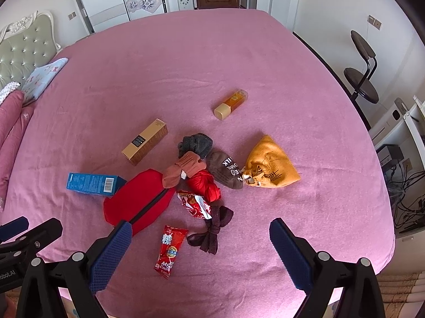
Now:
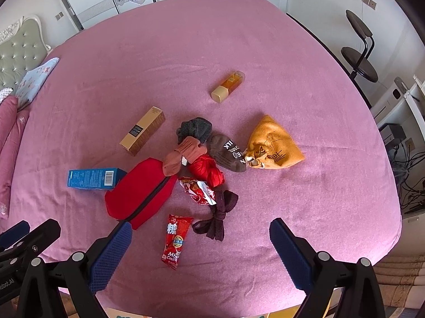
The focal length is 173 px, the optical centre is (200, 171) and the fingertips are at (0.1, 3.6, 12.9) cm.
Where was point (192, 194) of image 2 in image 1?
[189, 207]
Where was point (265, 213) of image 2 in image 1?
[259, 230]
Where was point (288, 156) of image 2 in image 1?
[284, 176]
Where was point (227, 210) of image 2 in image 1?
[221, 225]
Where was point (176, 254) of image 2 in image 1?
[169, 264]
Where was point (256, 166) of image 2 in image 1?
[252, 184]
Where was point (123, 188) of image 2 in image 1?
[122, 196]
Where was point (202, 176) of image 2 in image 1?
[199, 190]
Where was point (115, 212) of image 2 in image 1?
[112, 219]
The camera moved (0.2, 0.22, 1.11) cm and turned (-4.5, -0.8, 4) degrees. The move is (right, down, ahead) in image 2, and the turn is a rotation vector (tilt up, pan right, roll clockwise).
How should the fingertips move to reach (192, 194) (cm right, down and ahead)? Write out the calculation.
Match in image 1: (189, 207)
Lens distortion: small
Corrected for the turn = (189, 207) rotated by (4.5, 0.8, -4) degrees = (194, 194)
Disparity in x = 194 - 192 = 2 px, too small to triangulate
Estimated depth ≈ 30.9 cm
Right of the camera = (x - centre x) * depth / focal length = (192 - 200) * 30.9 / 173 = -1.4 cm
Down from the camera = (y - centre y) * depth / focal length = (194 - 171) * 30.9 / 173 = 4.1 cm
Offset = (right, down, depth) - fingertips = (-1.4, 4.1, 30.9) - (0.1, 3.6, 12.9) = (-1.5, 0.5, 18.0) cm
Is that point where the fingertips would close? no
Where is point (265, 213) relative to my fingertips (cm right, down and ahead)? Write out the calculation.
Match in image 1: (259, 230)
Lens distortion: small
Corrected for the turn = (259, 230) rotated by (4.5, 0.8, -4) degrees = (264, 211)
Disparity in y = 211 - 213 = -2 px, too small to triangulate
Estimated depth ≈ 31.3 cm
Right of the camera ≈ 12.8 cm
Down from the camera ≈ 8.1 cm
Offset = (right, down, depth) - fingertips = (12.8, 8.1, 31.3) - (0.1, 3.6, 12.9) = (12.7, 4.5, 18.4) cm
Is that point where the fingertips would close? no
